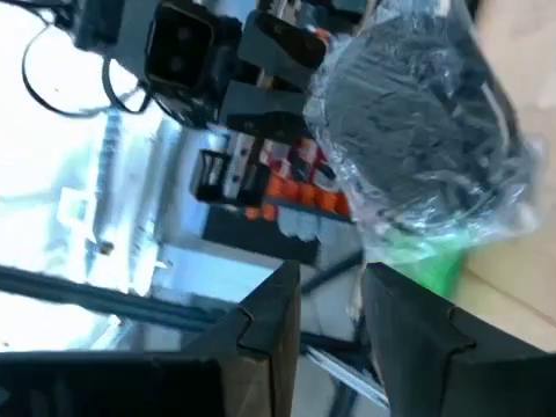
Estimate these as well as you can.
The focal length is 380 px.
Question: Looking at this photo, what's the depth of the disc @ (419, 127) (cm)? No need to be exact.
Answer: 15 centimeters

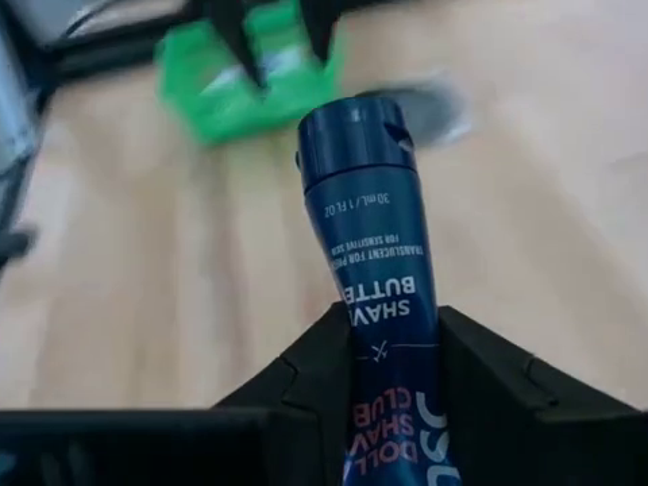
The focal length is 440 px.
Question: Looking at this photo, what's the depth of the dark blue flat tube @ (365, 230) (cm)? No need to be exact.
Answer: 9 centimeters

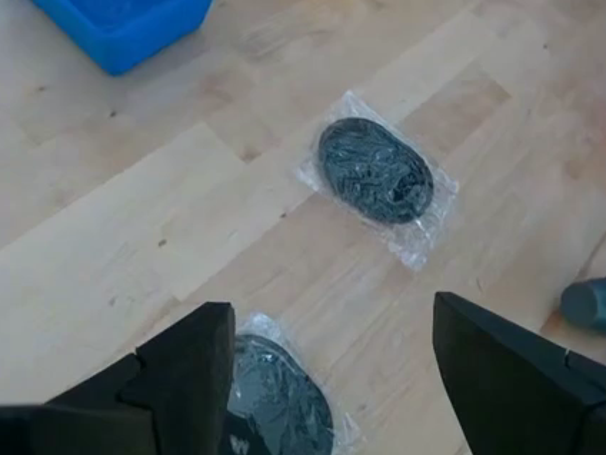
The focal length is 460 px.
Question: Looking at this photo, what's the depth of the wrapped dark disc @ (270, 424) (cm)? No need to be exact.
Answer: 27 centimeters

